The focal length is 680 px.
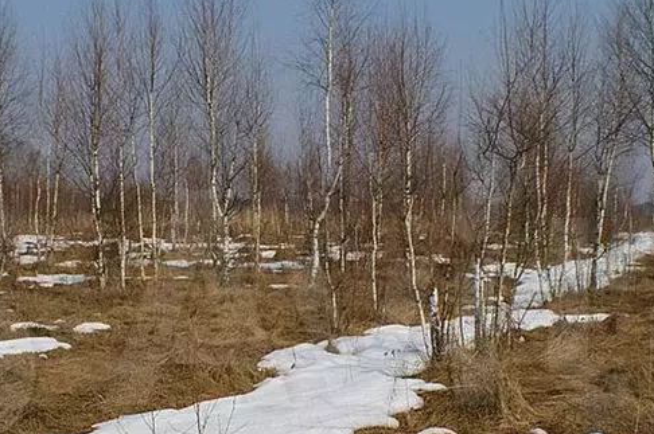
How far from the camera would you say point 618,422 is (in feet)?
20.5

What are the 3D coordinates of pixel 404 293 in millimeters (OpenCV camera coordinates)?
(1700, 1745, 15271)

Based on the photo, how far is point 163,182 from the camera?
1150 inches

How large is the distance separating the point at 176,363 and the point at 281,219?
27.2m

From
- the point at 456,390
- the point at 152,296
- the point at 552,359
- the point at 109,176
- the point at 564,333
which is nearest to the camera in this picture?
the point at 456,390

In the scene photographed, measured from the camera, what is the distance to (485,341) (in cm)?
853

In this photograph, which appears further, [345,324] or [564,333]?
[345,324]

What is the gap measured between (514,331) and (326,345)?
112 inches

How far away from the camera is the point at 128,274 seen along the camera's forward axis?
20107 millimetres

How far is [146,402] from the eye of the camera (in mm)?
7230

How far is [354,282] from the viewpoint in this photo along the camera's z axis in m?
14.8

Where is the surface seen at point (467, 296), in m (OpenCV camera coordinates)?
(3.14, 1.83, 15.54)

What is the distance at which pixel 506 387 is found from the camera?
21.7 feet

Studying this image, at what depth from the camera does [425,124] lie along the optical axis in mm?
10011

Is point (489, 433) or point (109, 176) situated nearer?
point (489, 433)

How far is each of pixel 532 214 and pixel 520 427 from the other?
4.04 m

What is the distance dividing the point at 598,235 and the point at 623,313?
12.5 ft

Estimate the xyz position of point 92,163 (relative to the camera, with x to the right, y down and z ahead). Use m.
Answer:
(-5.96, -1.33, 17.14)

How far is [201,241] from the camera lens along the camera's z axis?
27.3 meters

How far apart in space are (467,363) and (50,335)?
22.1 feet

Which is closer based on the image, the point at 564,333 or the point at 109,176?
the point at 564,333

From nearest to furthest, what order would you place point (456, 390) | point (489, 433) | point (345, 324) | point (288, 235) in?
point (489, 433), point (456, 390), point (345, 324), point (288, 235)

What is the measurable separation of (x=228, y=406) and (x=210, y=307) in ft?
22.8
